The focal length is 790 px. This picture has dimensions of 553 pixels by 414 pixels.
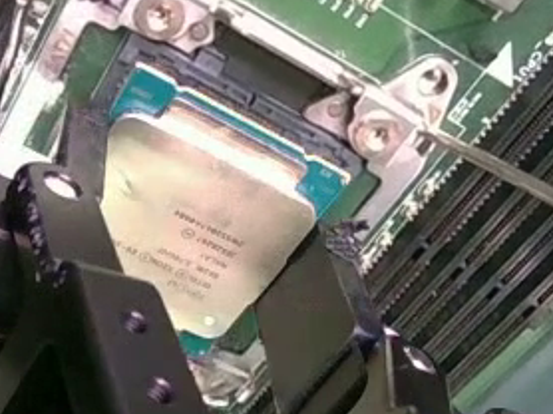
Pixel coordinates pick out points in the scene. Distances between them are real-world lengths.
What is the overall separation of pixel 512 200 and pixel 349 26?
50mm

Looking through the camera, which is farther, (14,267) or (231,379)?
(231,379)

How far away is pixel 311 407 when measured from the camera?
12.5 cm

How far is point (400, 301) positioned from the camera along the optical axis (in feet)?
0.583

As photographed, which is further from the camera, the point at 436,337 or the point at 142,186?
the point at 436,337

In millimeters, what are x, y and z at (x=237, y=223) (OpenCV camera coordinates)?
(-8, 3, 149)

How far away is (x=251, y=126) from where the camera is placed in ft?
0.483

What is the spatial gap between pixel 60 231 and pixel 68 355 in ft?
0.069

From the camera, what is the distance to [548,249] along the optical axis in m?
0.176

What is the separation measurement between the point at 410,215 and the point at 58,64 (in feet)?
0.254

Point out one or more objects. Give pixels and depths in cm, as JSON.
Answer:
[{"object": "cpu", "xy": [209, 223], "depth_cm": 14.9}]

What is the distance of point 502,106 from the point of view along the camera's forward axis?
159 millimetres

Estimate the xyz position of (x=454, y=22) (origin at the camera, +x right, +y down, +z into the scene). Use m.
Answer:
(0.031, -0.033, 0.149)

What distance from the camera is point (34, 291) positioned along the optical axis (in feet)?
0.304

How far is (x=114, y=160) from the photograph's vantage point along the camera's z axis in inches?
5.56

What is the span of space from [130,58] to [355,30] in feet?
0.133

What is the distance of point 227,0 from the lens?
0.453 ft
